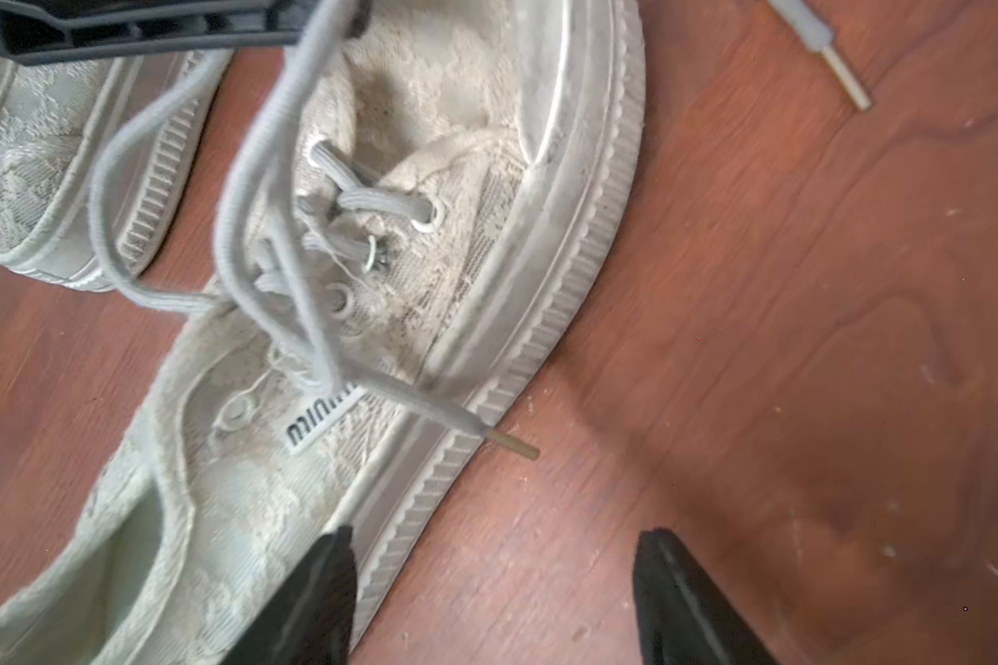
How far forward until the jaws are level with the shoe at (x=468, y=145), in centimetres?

Along the gripper's pointing direction, the shoe at (x=468, y=145) lies ahead of the fingertips by 6.5 centimetres.

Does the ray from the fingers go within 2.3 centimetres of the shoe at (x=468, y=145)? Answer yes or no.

No.

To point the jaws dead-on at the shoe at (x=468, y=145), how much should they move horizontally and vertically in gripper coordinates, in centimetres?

To center the shoe at (x=468, y=145) on the tool axis, the gripper moves 0.8 centimetres left and 5.3 centimetres up.

